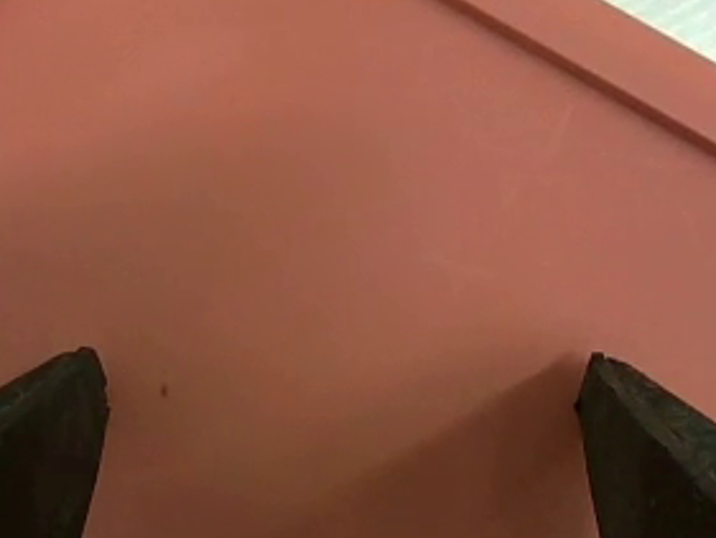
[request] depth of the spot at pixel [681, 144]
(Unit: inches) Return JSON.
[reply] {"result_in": 6.1}
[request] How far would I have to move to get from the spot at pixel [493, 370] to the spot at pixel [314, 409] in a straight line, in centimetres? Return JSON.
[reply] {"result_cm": 2.9}
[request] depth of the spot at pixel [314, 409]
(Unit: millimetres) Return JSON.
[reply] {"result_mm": 158}
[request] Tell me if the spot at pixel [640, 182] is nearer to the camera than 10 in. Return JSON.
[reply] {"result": true}
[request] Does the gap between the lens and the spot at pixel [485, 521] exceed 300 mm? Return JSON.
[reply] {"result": false}
